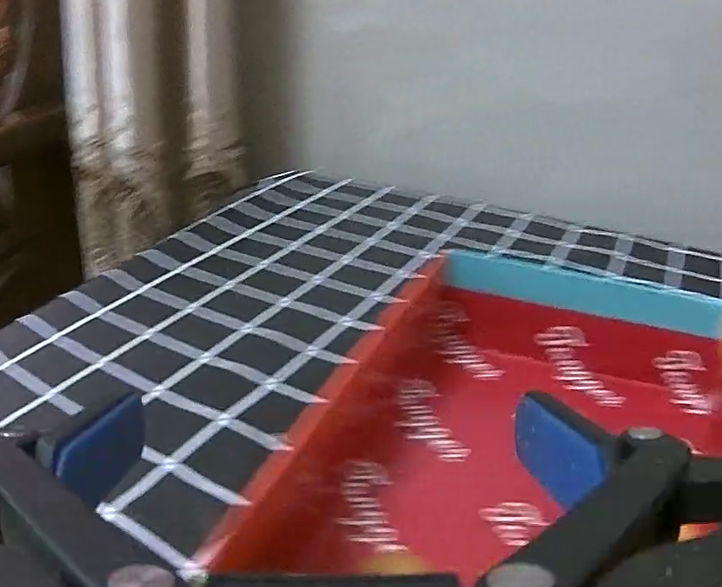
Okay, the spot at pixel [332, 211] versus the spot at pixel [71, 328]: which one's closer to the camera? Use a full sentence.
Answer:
Comparing the spot at pixel [332, 211] with the spot at pixel [71, 328], the nearer to the camera is the spot at pixel [71, 328].
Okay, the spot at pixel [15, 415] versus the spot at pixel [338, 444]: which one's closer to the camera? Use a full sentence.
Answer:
Comparing the spot at pixel [15, 415] with the spot at pixel [338, 444], the nearer to the camera is the spot at pixel [338, 444].
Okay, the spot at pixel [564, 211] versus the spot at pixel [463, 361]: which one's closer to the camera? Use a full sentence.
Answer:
Comparing the spot at pixel [564, 211] with the spot at pixel [463, 361], the nearer to the camera is the spot at pixel [463, 361].
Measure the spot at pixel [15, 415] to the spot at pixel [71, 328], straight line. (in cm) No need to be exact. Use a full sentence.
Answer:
The 3D distance between the spot at pixel [15, 415] and the spot at pixel [71, 328] comes to 9 centimeters.
